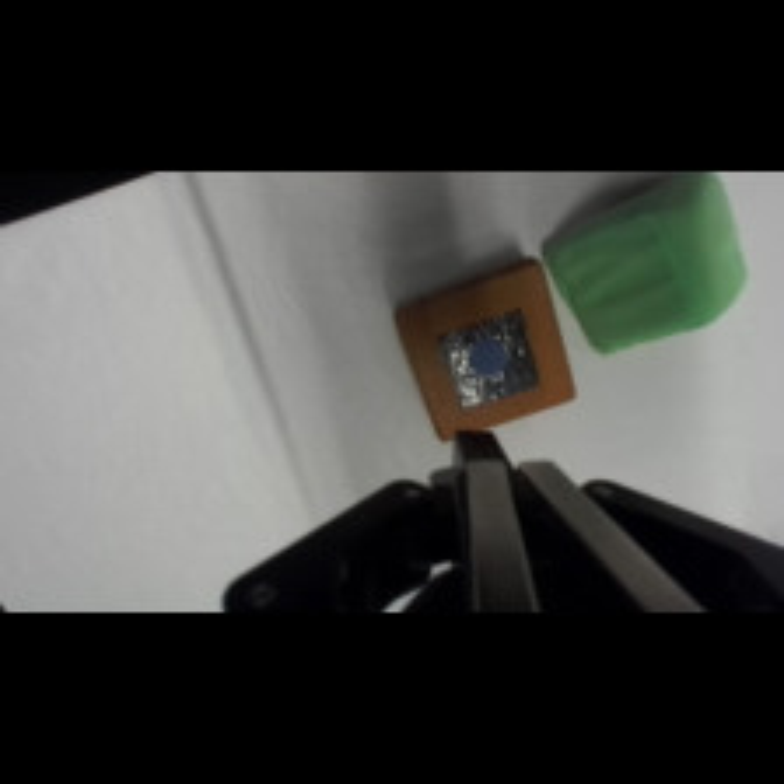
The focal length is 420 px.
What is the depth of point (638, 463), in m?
0.311
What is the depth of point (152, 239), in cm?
27.3
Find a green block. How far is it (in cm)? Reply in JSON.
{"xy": [666, 264], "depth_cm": 23.0}
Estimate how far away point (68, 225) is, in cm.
27.1
